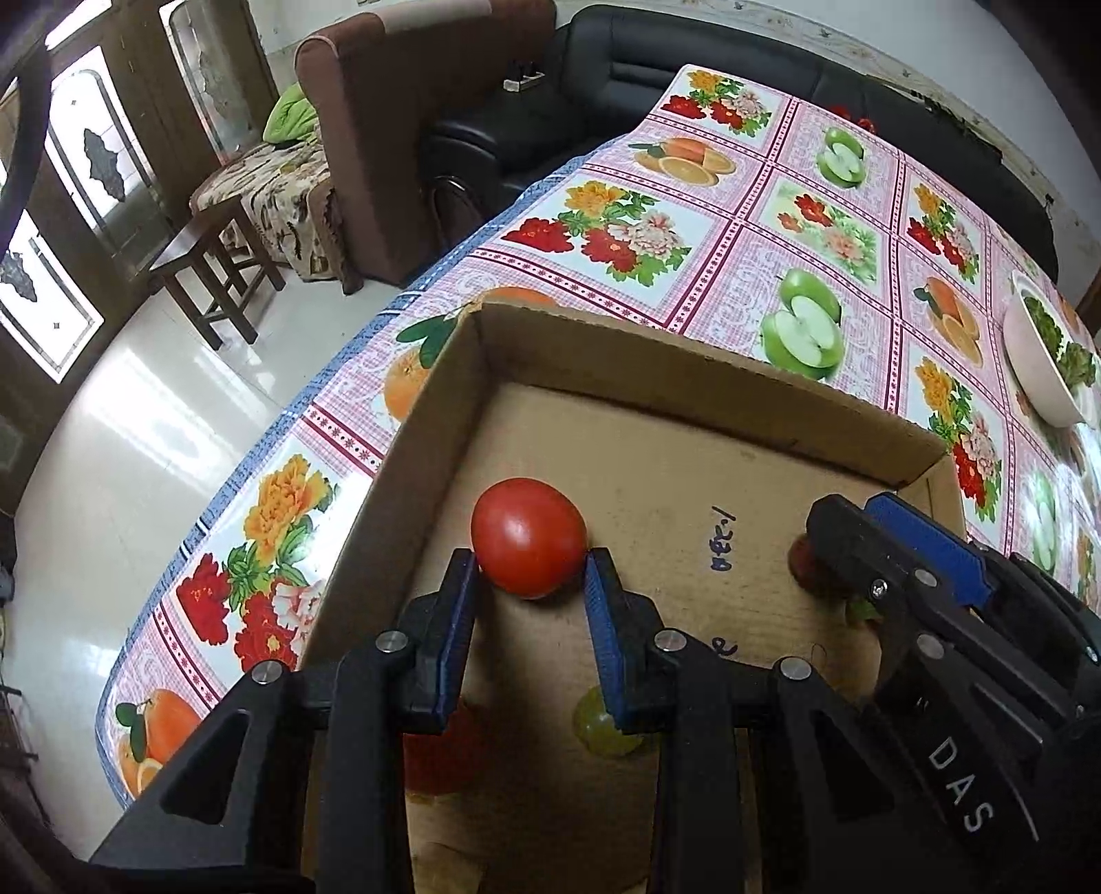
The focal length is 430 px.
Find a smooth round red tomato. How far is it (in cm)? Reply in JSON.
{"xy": [528, 537], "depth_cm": 10.7}
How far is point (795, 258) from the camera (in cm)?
20.4
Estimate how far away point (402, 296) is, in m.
0.208
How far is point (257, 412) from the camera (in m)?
1.178
